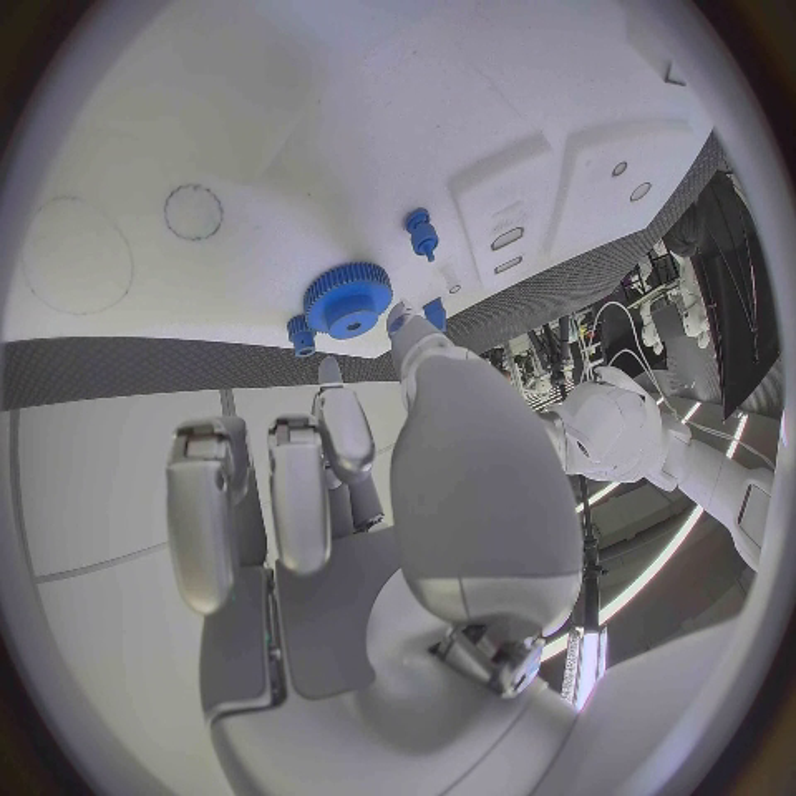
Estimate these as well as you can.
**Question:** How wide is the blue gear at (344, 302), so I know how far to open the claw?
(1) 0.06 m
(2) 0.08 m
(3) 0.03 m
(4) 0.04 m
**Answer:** (1) 0.06 m

